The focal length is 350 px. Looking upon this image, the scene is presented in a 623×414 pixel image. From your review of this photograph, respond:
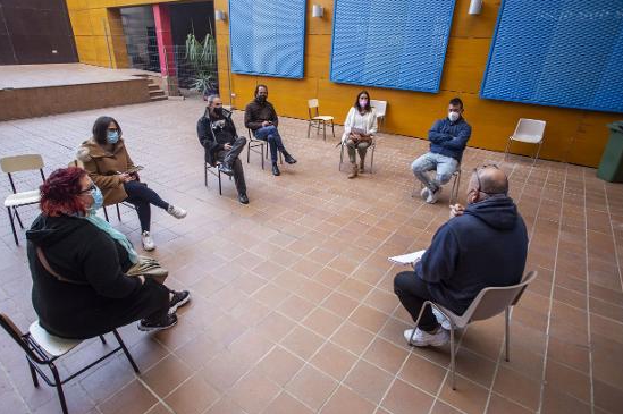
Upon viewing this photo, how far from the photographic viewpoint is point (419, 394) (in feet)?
6.98

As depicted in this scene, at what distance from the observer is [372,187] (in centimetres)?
522

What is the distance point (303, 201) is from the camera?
4.70 m

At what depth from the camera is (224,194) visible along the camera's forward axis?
4813mm

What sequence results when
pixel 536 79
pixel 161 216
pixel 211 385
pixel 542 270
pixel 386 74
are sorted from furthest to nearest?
1. pixel 386 74
2. pixel 536 79
3. pixel 161 216
4. pixel 542 270
5. pixel 211 385

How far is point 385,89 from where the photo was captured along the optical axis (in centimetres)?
788

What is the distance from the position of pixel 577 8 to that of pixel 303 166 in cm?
486

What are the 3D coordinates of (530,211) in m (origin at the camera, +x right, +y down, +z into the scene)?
(2.80, 0.06, 4.67)

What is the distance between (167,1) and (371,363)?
1237cm

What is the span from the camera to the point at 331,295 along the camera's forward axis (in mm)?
2930

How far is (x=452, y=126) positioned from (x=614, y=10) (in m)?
3.34

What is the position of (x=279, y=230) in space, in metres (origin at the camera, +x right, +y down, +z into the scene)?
(-0.36, 0.27, 3.93)

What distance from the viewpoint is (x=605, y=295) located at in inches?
124

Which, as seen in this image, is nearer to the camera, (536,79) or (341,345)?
(341,345)

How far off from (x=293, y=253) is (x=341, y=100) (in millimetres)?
5934

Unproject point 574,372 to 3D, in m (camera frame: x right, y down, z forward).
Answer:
(1.71, 1.08, 2.36)

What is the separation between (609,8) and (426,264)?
6.02 m

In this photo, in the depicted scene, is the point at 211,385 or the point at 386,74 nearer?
the point at 211,385

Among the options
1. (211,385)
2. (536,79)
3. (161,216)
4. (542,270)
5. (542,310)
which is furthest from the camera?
(536,79)

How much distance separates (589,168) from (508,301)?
19.1 feet

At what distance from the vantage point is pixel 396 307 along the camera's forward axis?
2.84 m

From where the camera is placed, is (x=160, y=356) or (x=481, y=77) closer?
(x=160, y=356)

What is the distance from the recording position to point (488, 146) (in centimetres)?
709
